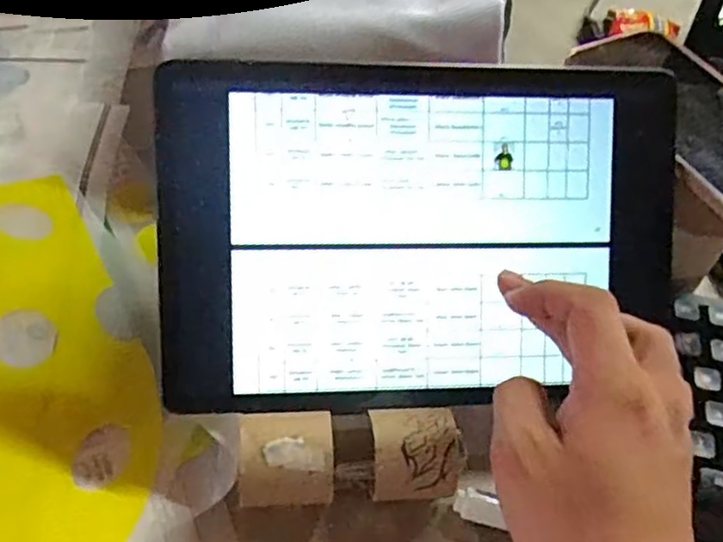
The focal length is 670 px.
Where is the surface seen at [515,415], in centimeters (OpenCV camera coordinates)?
(5.9, 5.5, 25.7)

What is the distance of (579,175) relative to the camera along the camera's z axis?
0.331m

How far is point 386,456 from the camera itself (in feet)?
1.014

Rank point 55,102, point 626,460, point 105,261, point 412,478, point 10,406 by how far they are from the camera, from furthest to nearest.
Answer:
1. point 55,102
2. point 105,261
3. point 10,406
4. point 412,478
5. point 626,460

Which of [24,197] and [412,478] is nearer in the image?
[412,478]

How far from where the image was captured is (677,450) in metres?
0.248

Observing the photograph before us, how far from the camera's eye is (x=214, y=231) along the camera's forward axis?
0.312m

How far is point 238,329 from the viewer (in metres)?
0.317

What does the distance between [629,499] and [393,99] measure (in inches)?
7.76

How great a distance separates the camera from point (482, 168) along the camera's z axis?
1.064 feet

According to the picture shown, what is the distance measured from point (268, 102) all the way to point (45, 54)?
314mm

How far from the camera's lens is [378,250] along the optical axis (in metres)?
0.322

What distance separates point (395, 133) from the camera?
31.8cm

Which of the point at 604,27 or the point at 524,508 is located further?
the point at 604,27

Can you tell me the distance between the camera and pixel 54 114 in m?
0.475

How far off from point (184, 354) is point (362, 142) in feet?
0.425

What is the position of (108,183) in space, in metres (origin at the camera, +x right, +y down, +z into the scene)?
(-0.162, -0.056, 0.429)

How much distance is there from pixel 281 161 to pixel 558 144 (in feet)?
0.441

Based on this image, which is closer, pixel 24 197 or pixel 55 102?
pixel 24 197

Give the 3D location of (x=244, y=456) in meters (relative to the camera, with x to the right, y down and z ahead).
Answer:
(-0.053, 0.083, 0.301)

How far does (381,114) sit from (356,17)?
115 mm

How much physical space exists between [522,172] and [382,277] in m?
0.085

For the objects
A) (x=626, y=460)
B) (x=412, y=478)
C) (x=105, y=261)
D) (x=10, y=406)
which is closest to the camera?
(x=626, y=460)
